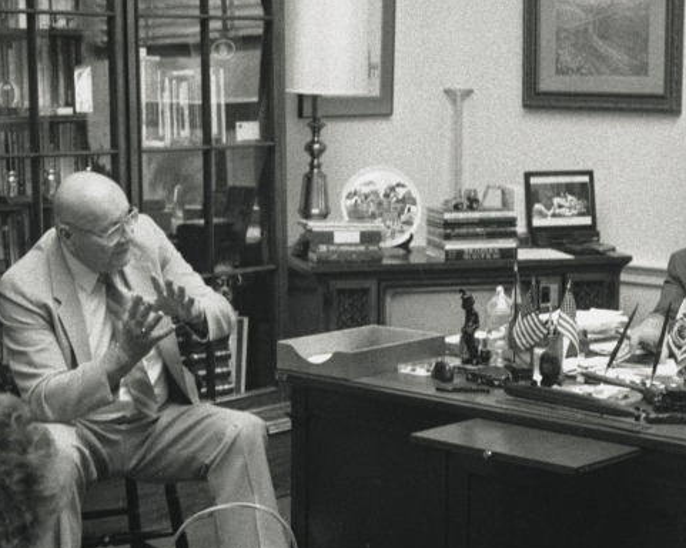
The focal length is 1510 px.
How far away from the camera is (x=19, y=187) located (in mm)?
4908

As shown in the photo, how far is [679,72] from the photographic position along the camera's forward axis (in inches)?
220

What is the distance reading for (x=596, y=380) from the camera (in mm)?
3451

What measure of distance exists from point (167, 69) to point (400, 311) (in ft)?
3.89

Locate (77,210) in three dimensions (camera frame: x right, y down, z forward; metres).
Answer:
(-0.67, -0.16, 3.87)

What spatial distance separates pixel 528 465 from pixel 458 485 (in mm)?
433

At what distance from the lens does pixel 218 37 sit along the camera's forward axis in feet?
17.6

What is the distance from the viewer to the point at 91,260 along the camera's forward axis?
3.94 m

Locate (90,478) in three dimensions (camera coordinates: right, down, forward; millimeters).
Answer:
(-640, 520, 3869)

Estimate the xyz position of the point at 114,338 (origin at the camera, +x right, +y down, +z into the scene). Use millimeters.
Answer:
(-562, 160, 3760)

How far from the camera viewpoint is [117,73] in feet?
16.6

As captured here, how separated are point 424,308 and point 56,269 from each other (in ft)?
6.11

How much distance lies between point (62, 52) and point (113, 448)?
5.33 feet

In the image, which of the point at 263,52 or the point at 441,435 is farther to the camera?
the point at 263,52

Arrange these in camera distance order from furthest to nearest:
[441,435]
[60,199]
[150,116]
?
[150,116] > [60,199] > [441,435]

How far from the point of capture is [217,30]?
5360 mm

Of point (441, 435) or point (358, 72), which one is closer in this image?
point (441, 435)

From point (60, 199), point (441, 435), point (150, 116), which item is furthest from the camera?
point (150, 116)

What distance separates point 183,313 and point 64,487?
51 cm

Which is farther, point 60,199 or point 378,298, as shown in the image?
point 378,298

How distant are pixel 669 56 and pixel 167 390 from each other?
102 inches

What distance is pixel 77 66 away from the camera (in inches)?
198

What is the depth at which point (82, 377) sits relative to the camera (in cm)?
373
